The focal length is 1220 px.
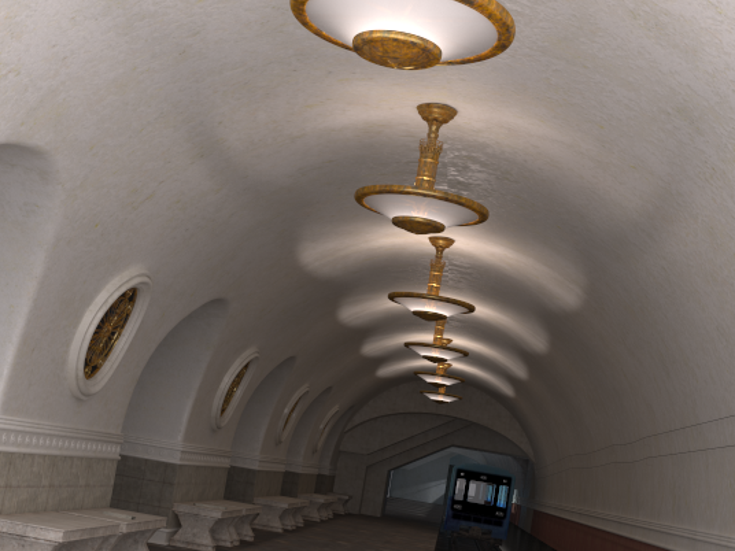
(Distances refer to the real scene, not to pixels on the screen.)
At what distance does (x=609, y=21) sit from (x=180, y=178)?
3.86 meters

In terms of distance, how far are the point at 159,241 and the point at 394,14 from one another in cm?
537

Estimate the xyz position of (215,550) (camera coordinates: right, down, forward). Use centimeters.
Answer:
(-186, 337, 1468)

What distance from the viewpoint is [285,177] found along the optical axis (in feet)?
34.9

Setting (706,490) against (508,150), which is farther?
(706,490)

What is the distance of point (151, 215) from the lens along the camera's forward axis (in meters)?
9.58

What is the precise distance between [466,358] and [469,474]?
53.0 ft

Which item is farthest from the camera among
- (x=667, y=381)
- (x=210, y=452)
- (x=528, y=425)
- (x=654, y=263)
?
(x=528, y=425)

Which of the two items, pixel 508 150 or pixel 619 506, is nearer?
pixel 508 150

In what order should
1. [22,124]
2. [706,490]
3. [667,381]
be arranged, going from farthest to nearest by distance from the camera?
[667,381]
[706,490]
[22,124]

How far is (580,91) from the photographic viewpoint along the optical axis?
7.89 meters

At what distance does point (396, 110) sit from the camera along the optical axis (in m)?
9.31

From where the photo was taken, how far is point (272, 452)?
2171 cm

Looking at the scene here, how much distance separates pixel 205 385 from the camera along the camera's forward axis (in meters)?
14.8

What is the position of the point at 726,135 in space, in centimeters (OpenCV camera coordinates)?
(201, -78, 695)

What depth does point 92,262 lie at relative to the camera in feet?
30.3

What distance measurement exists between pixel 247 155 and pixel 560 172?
248cm

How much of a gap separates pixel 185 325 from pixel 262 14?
7331 mm

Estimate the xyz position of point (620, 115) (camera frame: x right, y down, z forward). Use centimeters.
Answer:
(161, -101, 789)

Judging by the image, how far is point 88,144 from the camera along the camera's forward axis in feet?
25.4

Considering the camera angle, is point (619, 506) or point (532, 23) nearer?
point (532, 23)

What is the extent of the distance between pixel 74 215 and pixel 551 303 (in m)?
7.97

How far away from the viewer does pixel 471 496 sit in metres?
41.3
